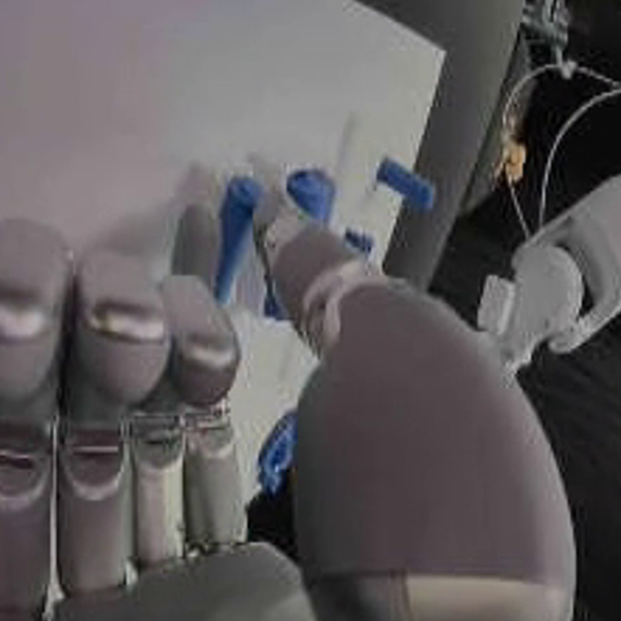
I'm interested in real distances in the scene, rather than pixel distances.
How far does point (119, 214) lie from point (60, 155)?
29 millimetres

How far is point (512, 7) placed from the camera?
48.6 centimetres

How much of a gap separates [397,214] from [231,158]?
0.264 m

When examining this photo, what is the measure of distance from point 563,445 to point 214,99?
1821 millimetres

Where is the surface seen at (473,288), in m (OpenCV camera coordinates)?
(0.912, -0.104, 2.040)

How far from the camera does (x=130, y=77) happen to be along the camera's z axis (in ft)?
0.327

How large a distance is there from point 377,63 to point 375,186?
0.269 ft

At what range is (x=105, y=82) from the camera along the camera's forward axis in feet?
0.307

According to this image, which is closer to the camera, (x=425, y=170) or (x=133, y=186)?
(x=133, y=186)

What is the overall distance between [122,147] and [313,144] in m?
0.112

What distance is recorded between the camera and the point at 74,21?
0.255 ft

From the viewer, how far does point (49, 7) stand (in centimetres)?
7.0

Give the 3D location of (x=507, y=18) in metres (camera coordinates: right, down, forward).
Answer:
(0.309, -0.349, 0.480)

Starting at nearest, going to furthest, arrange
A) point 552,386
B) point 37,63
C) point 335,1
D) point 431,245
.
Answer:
1. point 37,63
2. point 335,1
3. point 431,245
4. point 552,386

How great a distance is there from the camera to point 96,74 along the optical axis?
0.090 meters

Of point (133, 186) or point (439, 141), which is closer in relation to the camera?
point (133, 186)

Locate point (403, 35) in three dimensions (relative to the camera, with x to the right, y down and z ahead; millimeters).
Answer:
(67, -148, 231)

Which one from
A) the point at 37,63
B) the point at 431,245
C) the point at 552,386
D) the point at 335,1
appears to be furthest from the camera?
the point at 552,386

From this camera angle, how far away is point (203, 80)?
12.3 cm

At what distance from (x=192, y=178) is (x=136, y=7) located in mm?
58

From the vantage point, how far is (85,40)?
0.272ft

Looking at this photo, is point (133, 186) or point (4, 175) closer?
point (4, 175)

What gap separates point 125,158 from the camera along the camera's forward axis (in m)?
0.111
